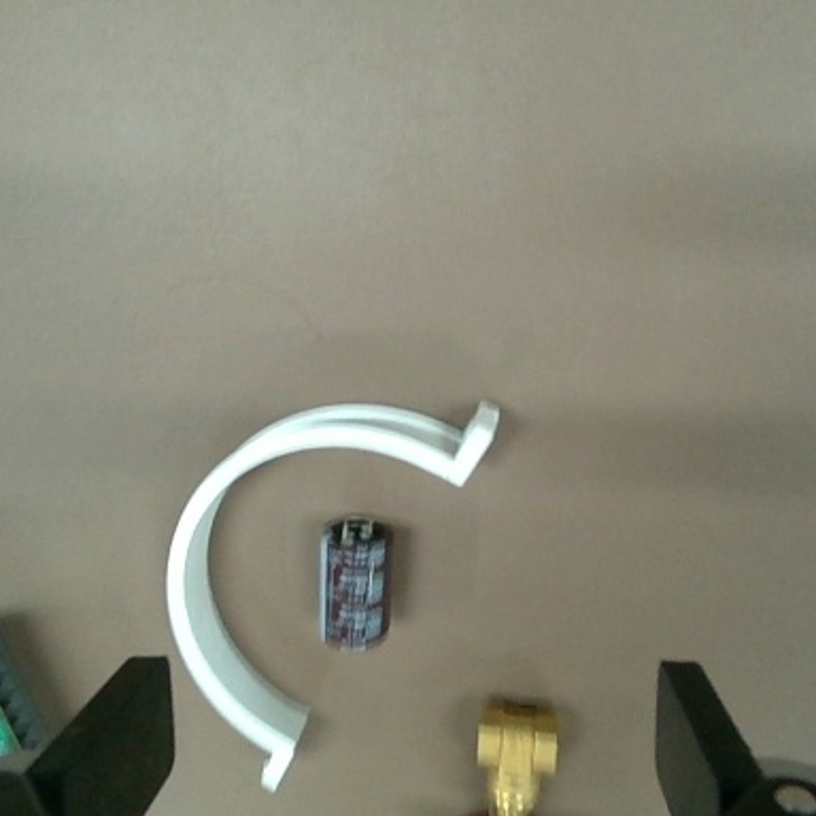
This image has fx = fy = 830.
<question>Need to know: does aligning with the dark cylindrical capacitor require a leftward move of the jaws?</question>
<answer>yes</answer>
<question>Robot, is the white curved clip under 0.2 m from your finger tips?</question>
<answer>yes</answer>
<question>How far forward until the jaws are level with the dark cylindrical capacitor (meters)?</question>
<answer>0.164</answer>
